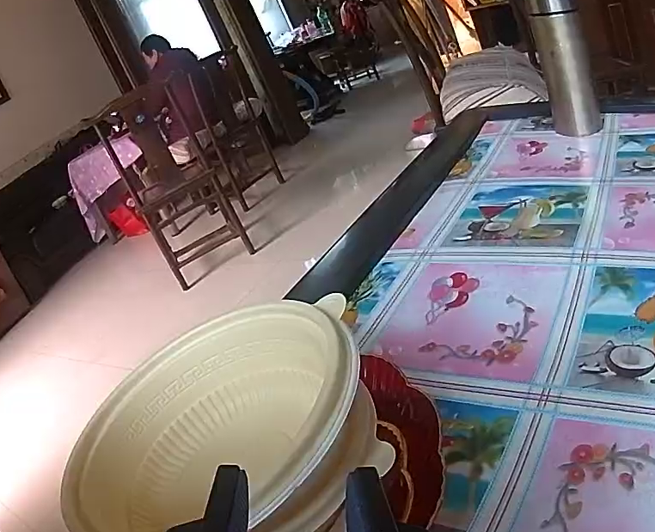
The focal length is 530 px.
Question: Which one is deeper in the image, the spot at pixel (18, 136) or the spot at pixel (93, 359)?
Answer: the spot at pixel (18, 136)

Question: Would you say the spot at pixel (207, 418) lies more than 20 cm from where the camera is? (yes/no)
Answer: yes

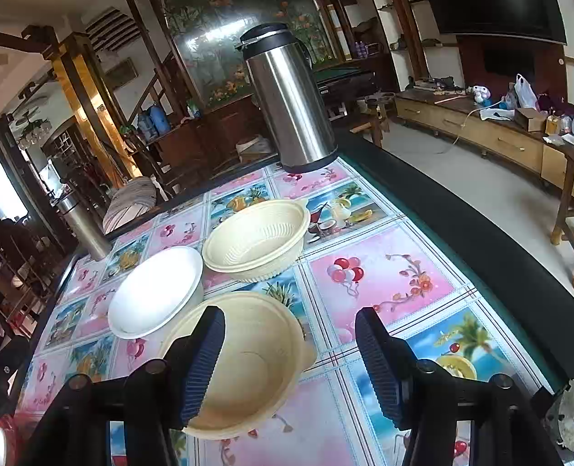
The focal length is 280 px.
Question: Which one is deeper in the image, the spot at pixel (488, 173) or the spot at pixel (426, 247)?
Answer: the spot at pixel (488, 173)

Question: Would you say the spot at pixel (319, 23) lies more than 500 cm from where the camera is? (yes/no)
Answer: no

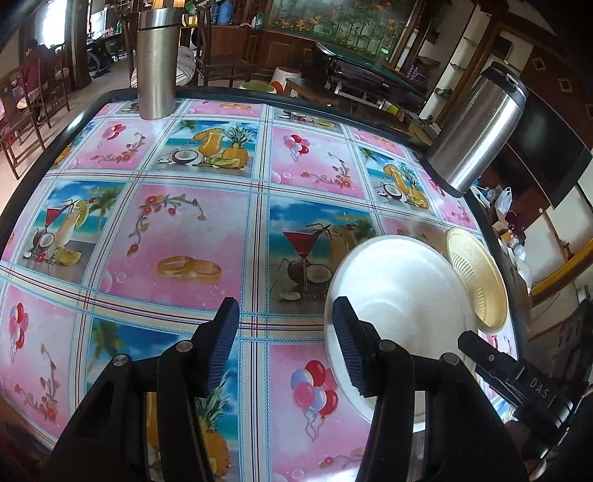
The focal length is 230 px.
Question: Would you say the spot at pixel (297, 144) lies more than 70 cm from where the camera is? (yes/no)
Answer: no

